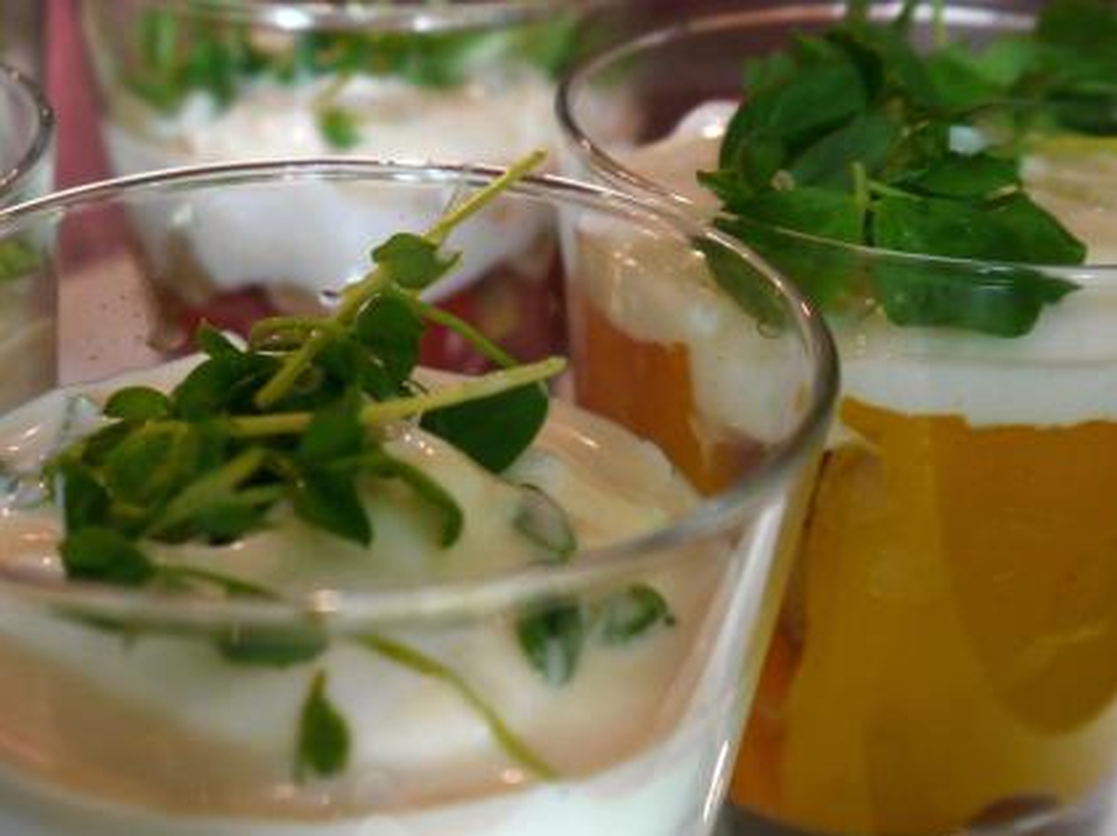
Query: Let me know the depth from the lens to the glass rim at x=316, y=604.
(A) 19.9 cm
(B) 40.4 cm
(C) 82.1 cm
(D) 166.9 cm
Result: A
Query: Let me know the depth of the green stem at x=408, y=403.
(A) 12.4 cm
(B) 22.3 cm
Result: B
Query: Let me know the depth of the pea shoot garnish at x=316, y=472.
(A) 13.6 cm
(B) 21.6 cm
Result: B
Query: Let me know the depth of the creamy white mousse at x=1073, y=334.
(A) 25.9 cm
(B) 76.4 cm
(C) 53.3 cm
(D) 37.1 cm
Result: A
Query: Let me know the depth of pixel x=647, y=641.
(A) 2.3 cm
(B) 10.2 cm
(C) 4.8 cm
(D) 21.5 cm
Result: D
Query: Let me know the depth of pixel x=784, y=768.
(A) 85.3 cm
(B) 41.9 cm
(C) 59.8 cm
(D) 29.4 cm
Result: D
